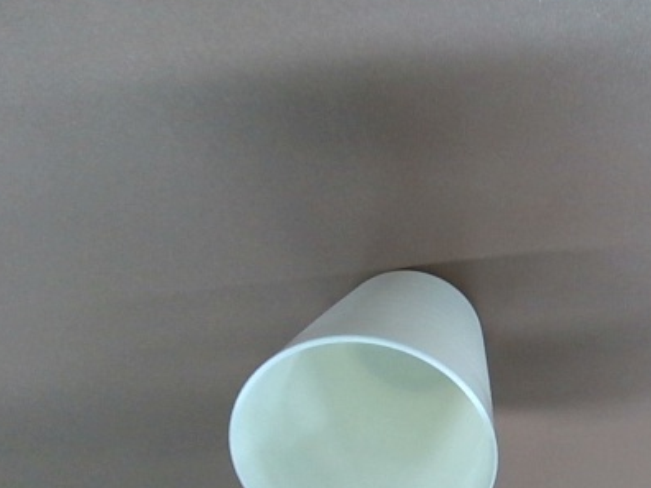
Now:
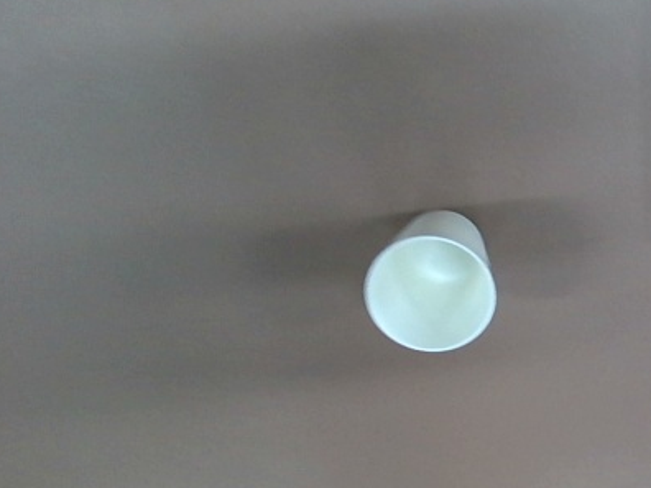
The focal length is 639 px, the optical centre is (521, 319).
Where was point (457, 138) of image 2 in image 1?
[432, 138]
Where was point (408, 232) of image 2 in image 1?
[324, 320]
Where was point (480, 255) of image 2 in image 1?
[468, 370]
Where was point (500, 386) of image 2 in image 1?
out of view
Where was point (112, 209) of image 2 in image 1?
out of view
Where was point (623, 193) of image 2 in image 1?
out of view
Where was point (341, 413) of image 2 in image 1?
out of view
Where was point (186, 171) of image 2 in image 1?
out of view
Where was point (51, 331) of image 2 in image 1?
out of view
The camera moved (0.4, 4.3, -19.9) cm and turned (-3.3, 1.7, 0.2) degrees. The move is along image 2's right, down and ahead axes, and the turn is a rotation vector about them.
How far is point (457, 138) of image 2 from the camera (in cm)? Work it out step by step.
In image 1: (432, 138)
Lens distortion: small
Corrected for the turn = (432, 138) rotated by (3.3, -1.7, -0.2) degrees = (410, 97)
Parallax in x = 410 − 457 = -47 px
Pixels from centre = 410 − 521 = -111 px
Depth = (focal length × move right − pixels from centre × move ahead) / parallax = (639 × 0.4 − (-111) × (-19.9)) / (-47) = (255.6 − 2208.9) / (-47) = -1953.3 / (-47) = 41.6 cm
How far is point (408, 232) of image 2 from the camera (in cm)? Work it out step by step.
In image 1: (324, 320)
Lens distortion: small
Corrected for the turn = (324, 320) rotated by (3.3, -1.7, -0.2) degrees = (303, 284)
Parallax in x = 303 − 408 = -105 px
Pixels from centre = 303 − 521 = -218 px
Depth = (focal length × move right − pixels from centre × move ahead) / parallax = (639 × 0.4 − (-218) × (-19.9)) / (-105) = (255.6 − 4338.2) / (-105) = -4082.6 / (-105) = 38.9 cm
